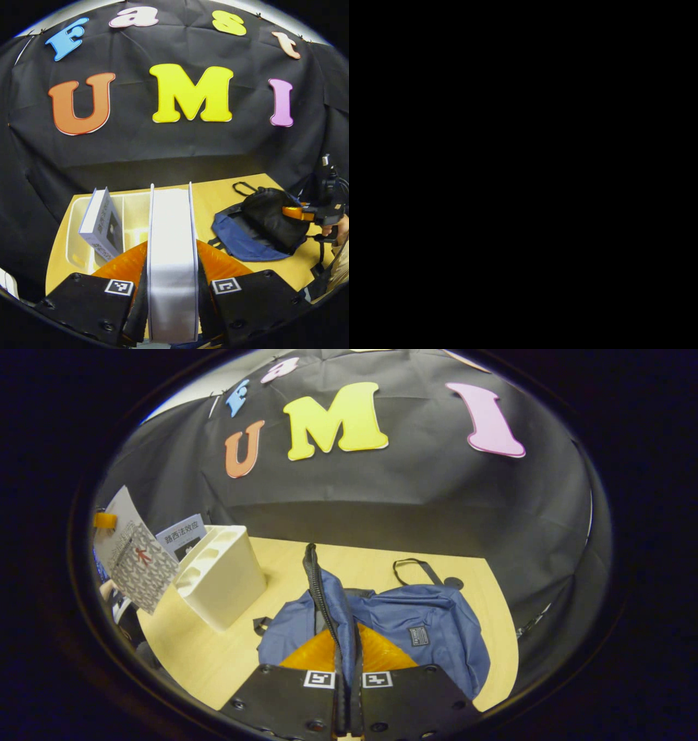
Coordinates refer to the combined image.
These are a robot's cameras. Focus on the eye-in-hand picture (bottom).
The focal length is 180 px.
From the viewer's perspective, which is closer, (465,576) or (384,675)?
(384,675)

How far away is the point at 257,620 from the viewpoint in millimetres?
338

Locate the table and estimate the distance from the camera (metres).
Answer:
(228, 654), 0.274 metres

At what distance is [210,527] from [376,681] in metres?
0.616

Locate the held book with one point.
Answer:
(134, 558)

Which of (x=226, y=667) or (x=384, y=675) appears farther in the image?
(x=226, y=667)

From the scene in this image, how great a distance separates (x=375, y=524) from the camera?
551 mm

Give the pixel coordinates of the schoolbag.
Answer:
(425, 621)

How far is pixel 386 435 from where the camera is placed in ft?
1.223

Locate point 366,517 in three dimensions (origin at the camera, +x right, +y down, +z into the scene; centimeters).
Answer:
(6.3, -15.4, 54.6)

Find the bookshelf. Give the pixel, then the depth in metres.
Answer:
(221, 575), 0.312 metres

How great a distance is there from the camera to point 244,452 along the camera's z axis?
0.540 meters

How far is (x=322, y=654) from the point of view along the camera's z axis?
93mm

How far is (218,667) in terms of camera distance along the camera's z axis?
23.4 cm

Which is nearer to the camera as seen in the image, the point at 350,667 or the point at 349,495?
the point at 350,667

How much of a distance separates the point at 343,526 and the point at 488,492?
0.491 metres

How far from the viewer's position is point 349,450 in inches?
17.11

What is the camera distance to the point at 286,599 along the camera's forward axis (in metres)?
0.429

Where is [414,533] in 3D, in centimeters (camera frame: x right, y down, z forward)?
(21.2, -9.8, 51.9)

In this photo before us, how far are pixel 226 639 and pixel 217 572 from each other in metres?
0.185

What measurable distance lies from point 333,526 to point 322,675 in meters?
0.583
